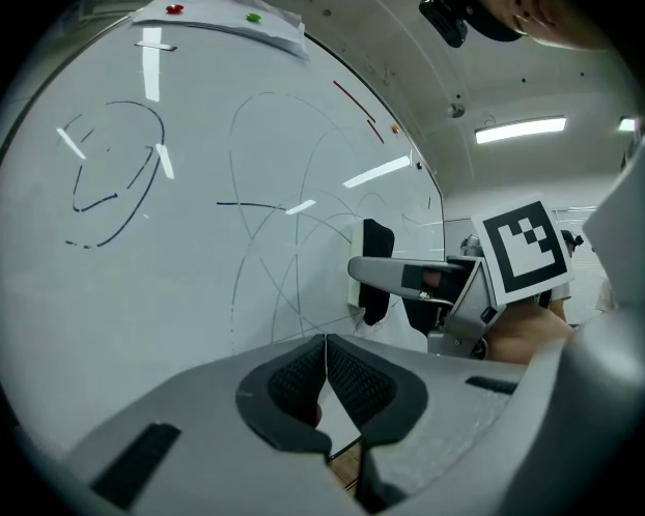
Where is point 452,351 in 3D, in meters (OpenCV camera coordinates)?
(0.110, 0.079, 0.097)

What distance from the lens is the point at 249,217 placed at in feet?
0.413

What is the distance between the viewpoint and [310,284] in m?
0.165

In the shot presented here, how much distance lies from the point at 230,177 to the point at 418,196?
0.506m

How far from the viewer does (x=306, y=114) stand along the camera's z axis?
0.165m

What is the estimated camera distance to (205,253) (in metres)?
0.104

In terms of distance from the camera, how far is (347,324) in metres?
0.202

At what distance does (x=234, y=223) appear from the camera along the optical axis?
0.118m

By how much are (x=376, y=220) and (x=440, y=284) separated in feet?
0.559

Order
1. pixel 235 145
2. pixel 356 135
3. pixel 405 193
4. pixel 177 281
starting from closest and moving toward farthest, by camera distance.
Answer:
pixel 177 281 < pixel 235 145 < pixel 356 135 < pixel 405 193

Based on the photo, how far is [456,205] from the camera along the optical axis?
2220 mm

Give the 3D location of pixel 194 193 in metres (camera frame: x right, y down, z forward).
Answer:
(-0.100, -0.051, 0.097)

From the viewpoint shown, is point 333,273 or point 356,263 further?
point 333,273

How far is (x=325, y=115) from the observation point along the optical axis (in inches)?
7.31

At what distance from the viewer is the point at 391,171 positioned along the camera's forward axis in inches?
12.10

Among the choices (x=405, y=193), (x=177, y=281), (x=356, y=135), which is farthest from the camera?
(x=405, y=193)

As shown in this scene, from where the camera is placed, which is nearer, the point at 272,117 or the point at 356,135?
the point at 272,117

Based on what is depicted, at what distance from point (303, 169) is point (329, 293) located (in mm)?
147

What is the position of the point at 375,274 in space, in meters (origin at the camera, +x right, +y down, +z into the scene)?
(0.050, 0.015, 0.141)

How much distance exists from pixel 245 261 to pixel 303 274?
0.195 ft

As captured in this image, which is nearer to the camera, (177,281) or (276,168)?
(177,281)

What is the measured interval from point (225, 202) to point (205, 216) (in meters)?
0.019

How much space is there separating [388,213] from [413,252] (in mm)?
149
